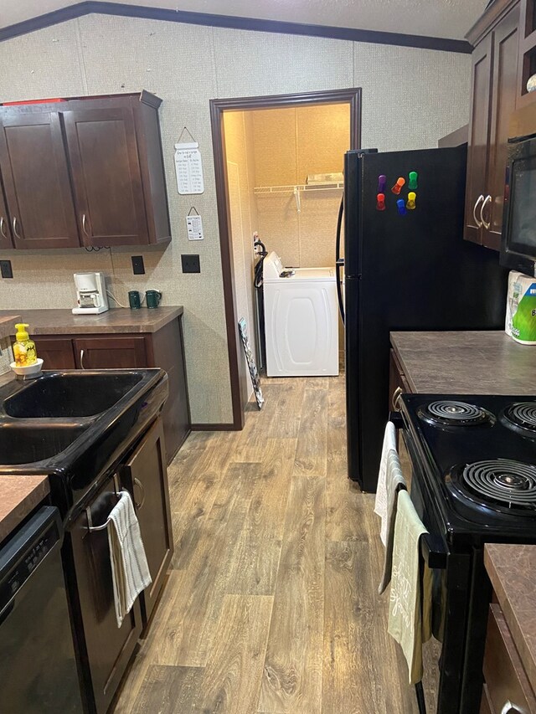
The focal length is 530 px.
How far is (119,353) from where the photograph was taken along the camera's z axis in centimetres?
296

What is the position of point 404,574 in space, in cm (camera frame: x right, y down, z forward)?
(32, 51, 124)

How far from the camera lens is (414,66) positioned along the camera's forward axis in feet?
9.61

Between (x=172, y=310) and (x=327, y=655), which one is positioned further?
(x=172, y=310)

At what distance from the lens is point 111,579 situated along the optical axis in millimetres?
1555

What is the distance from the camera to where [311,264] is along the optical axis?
5293mm

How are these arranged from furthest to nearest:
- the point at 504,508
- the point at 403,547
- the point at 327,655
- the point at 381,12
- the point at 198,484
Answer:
1. the point at 198,484
2. the point at 381,12
3. the point at 327,655
4. the point at 403,547
5. the point at 504,508

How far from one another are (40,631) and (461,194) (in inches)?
89.6

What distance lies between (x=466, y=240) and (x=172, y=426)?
6.60ft

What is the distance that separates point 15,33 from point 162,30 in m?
0.89

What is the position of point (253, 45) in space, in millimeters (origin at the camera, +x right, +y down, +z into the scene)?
(-85, -1802, 3041)

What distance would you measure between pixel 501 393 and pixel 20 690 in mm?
1542

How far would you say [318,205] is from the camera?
5137 mm

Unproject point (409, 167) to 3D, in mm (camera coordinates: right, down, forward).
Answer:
(644, -859, 2385)

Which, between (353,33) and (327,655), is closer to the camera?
(327,655)

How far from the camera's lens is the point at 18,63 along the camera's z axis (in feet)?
10.5

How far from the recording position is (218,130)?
10.5 ft

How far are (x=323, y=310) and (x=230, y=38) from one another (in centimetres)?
222

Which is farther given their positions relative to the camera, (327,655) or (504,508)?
(327,655)

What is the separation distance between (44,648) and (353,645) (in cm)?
112

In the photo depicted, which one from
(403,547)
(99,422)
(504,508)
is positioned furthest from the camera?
(99,422)

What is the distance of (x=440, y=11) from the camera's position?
246cm

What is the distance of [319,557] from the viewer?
2332 millimetres
